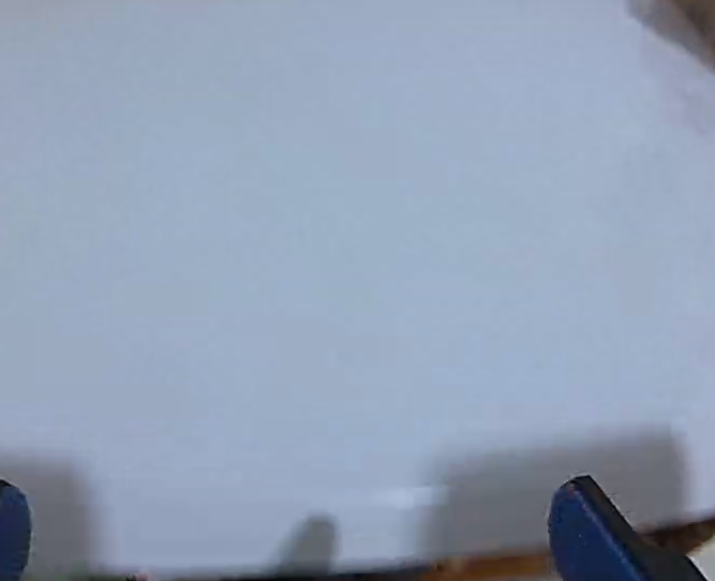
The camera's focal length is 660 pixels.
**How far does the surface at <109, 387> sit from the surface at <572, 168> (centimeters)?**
23.9 cm.

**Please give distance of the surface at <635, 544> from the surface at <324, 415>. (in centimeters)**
13.2 cm.

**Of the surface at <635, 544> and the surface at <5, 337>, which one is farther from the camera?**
The surface at <5, 337>.

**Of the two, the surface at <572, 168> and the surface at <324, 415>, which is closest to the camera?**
The surface at <324, 415>.

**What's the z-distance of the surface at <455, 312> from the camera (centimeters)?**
24.5 cm.

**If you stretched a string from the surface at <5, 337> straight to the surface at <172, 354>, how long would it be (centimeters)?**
6.2 cm.

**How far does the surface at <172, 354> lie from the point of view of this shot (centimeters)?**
21.6 cm.

